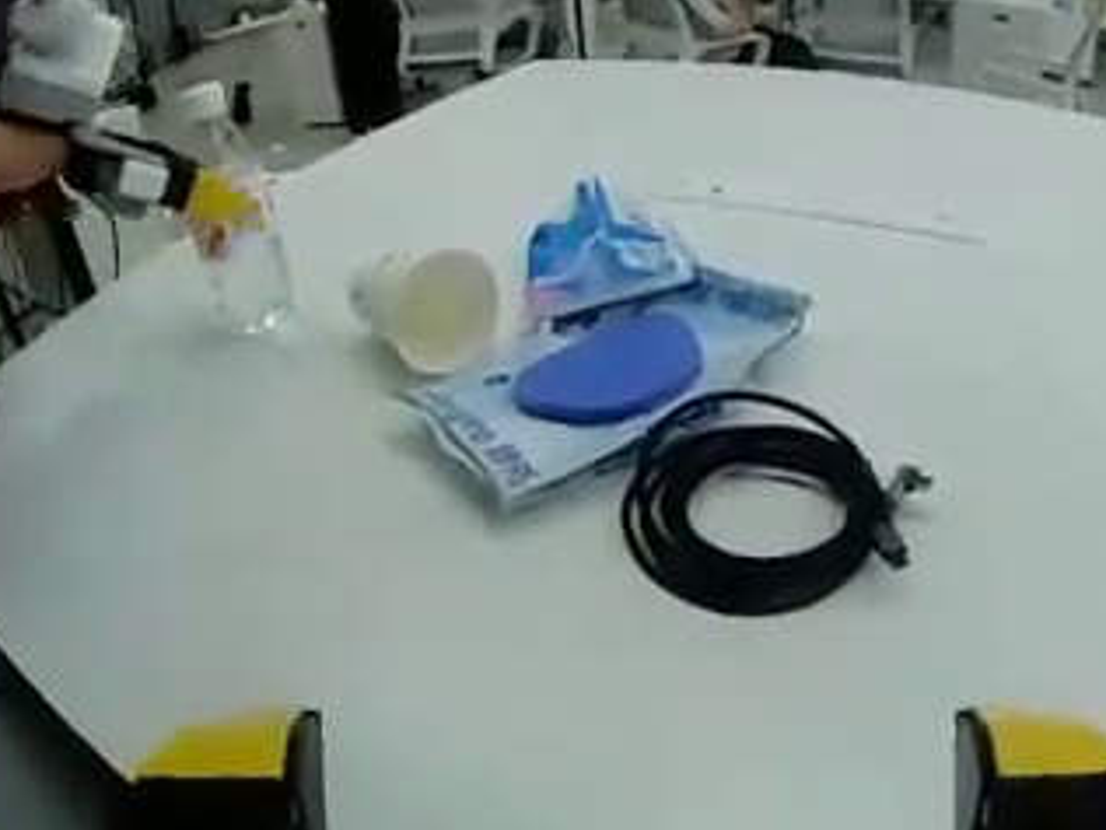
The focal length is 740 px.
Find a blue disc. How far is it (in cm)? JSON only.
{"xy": [635, 362], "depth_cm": 39.1}
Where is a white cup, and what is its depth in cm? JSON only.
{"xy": [432, 302], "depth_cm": 39.5}
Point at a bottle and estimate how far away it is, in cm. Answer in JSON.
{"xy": [246, 260], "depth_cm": 43.7}
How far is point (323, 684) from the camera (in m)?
0.25
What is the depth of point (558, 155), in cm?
74.6
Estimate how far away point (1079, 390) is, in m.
0.37
